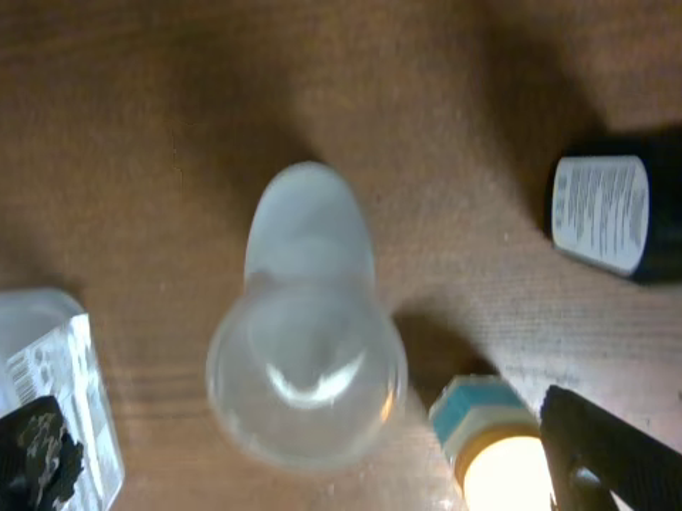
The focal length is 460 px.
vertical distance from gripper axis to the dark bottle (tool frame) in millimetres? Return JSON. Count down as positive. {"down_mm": -29}
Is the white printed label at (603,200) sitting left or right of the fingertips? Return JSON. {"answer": "right"}
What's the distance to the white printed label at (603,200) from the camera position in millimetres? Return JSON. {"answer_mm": 151}
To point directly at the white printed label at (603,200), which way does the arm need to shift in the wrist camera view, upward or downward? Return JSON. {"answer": "up"}
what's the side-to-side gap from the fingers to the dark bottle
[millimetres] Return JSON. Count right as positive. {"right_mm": 105}
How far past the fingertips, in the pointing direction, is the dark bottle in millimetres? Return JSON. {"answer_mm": 56}
